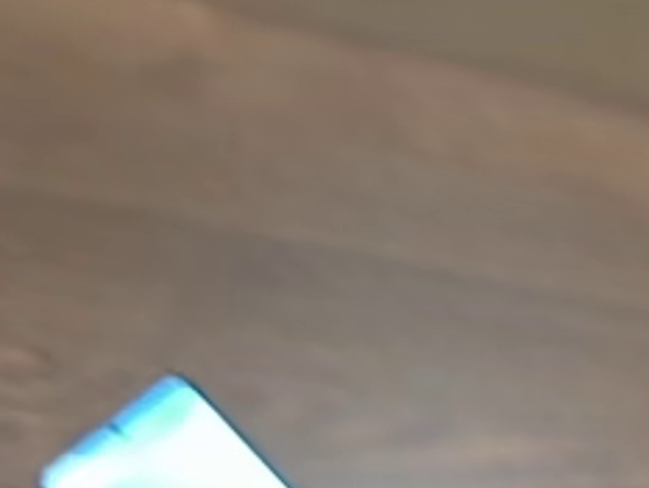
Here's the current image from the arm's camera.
- lens-to-pixel (460, 319) distance: 46.6 centimeters.
- lens-to-pixel (20, 218) distance: 45.3 centimeters.
- lens-to-pixel (291, 4) distance: 56.5 centimeters.
- lens-to-pixel (266, 29) distance: 56.0 centimeters.
- lens-to-pixel (346, 425) distance: 42.2 centimeters.
- lens-to-pixel (466, 302) distance: 47.2 centimeters.
- depth reading for pixel (232, 193): 48.5 centimeters.
